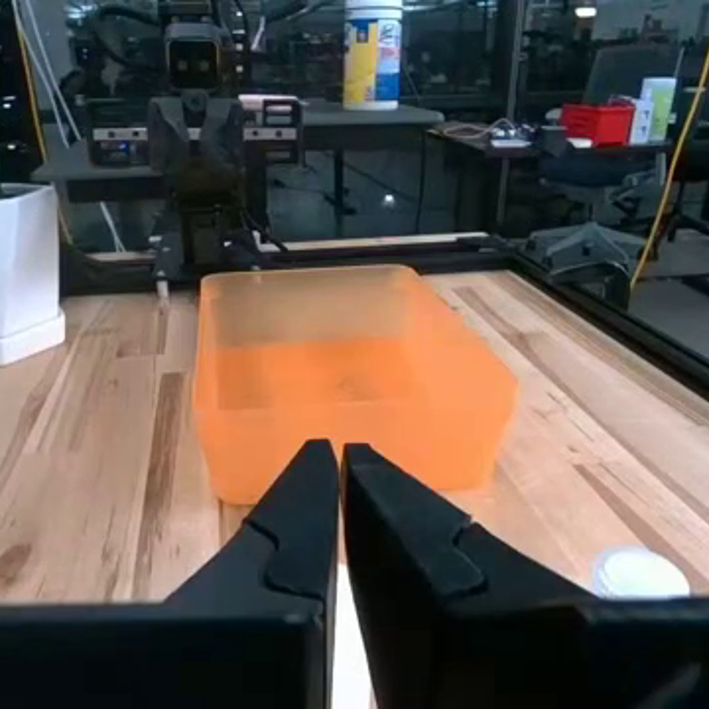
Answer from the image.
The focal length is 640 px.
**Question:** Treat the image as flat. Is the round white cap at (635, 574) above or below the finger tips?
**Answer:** Below.

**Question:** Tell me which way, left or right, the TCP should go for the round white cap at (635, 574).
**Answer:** Right.

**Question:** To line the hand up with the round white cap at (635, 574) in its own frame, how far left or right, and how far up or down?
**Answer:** 12.0cm to the right, 10.2cm down.

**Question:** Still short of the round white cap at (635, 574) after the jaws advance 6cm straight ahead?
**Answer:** yes

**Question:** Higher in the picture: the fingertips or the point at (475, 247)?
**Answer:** The point at (475, 247).

